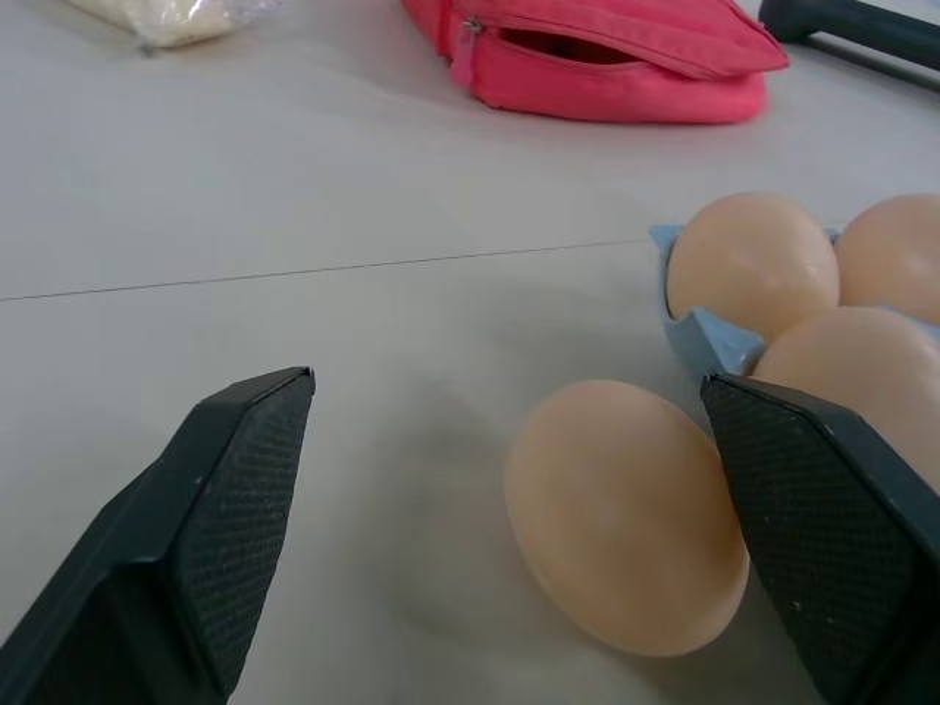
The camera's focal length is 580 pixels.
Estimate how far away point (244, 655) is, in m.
0.071
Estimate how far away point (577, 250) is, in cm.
20.2
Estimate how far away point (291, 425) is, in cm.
9.0
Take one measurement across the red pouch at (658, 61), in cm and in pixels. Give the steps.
Actual size ≈ 17.1 cm
Opposite edges: (453, 61), (787, 61)
Size in pixels = 787 - 453 = 334 px
